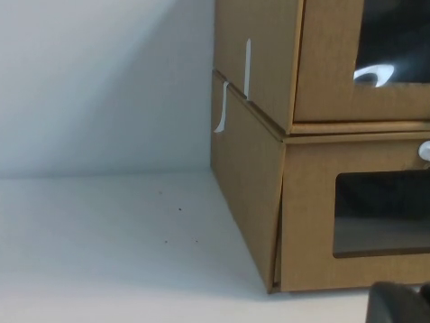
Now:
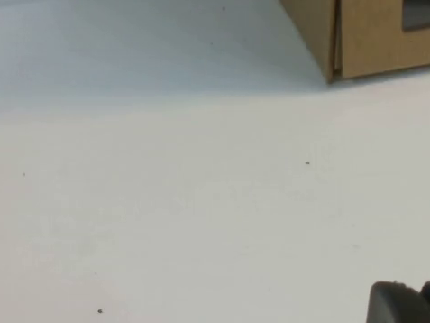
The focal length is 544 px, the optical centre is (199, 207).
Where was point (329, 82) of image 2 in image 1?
[269, 292]
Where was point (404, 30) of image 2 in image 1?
[335, 256]
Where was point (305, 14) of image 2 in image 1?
[250, 228]
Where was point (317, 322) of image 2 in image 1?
out of view
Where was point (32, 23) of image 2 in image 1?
out of view
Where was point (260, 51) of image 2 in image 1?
[209, 254]
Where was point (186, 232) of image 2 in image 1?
out of view
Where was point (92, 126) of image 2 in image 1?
[41, 312]
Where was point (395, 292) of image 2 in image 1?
on the gripper
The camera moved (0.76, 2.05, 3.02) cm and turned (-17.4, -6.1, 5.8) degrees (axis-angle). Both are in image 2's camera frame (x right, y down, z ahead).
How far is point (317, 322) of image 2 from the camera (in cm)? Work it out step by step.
Same point in image 1: out of view, so can't triangulate
Estimated depth ≈ 26.9 cm
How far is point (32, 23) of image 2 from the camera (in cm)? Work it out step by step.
Same point in image 1: out of view, so can't triangulate
Estimated depth ≈ 62.7 cm
